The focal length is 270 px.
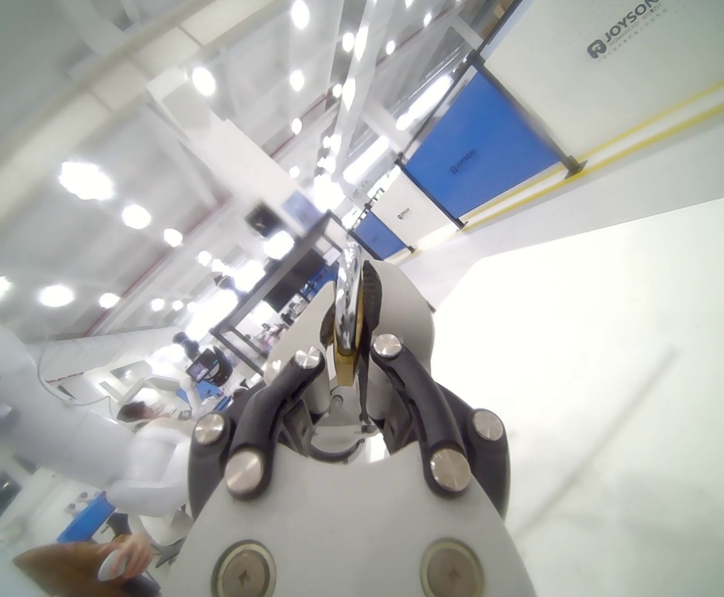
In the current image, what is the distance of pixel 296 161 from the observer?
5185 millimetres

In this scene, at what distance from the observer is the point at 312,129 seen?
489.9 cm

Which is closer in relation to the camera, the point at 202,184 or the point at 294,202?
the point at 294,202

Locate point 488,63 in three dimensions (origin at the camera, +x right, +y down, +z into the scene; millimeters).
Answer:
(910, -1583, 1801)

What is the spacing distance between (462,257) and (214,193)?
4115 mm

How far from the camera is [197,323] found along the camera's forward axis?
5845 millimetres

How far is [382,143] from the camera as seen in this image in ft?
18.35

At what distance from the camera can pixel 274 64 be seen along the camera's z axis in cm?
341.2

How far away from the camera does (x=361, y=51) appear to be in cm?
389.5

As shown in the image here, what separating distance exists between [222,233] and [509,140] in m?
4.93

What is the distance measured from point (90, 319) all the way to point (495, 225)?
20.542 feet

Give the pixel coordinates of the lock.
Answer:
(346,346)

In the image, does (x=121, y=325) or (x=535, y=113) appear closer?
(x=535, y=113)

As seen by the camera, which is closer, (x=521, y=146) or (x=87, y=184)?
(x=521, y=146)

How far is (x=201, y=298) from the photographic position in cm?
585.5

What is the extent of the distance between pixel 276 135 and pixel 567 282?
5.07 metres

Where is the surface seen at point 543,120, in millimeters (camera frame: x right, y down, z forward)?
(1343, -1228, 1881)

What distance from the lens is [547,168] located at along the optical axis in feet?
7.17
